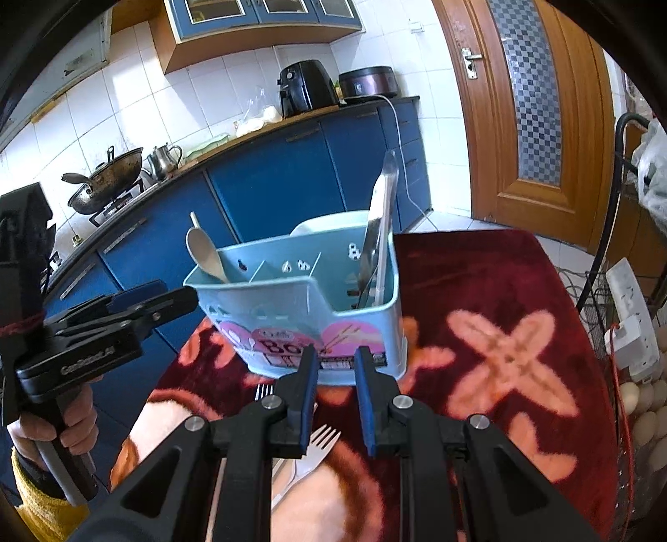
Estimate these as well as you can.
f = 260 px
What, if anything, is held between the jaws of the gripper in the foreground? Nothing; the jaws are empty
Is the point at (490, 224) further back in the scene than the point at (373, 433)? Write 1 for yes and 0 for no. 1
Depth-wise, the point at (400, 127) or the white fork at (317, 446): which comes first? Of the point at (400, 127) and the white fork at (317, 446), the one in front from the camera's view is the white fork at (317, 446).
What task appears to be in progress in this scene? Sorting cutlery into an organizer
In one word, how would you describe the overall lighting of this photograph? Bright
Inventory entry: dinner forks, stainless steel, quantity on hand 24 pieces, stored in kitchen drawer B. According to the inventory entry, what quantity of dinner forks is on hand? 24 pieces
